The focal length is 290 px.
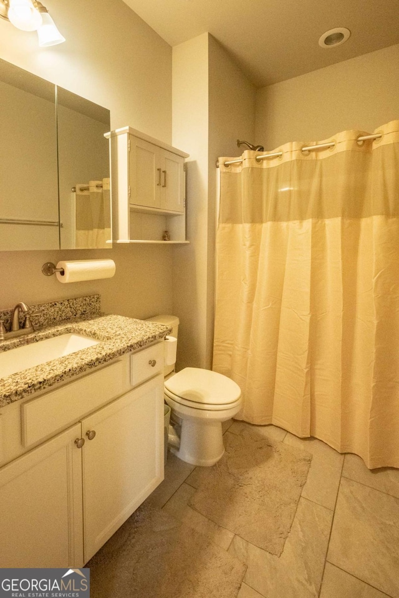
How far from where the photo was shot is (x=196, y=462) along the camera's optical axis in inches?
65.4

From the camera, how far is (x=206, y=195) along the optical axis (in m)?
1.96

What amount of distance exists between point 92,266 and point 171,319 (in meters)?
0.70

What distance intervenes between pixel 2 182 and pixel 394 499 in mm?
2275

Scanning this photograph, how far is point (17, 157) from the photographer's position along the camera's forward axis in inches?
45.8

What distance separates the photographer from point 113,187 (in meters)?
1.56

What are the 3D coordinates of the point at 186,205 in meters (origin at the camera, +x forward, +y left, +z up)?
(2.04, 0.09, 0.65)

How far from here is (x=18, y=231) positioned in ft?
3.89

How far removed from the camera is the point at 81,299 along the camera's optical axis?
4.92ft

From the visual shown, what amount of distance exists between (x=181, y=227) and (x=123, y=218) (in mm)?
527

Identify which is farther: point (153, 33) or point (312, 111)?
point (312, 111)

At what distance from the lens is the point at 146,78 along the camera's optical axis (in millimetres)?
1799

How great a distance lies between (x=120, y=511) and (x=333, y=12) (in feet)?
9.04

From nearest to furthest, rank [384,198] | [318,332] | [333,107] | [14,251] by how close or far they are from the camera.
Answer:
[14,251] < [384,198] < [318,332] < [333,107]

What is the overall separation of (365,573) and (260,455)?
0.69 m

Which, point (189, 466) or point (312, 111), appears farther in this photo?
point (312, 111)

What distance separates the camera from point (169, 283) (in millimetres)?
2164

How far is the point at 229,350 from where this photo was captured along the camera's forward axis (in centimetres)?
208

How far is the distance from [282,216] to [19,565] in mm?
1899

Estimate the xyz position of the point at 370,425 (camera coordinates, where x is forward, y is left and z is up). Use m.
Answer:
(1.61, -0.94, -0.69)

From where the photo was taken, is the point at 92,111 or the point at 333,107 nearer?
the point at 92,111

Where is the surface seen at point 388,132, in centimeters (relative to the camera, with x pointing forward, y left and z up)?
(144, -93, 82)

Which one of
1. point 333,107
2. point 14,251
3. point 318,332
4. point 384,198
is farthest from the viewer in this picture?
point 333,107
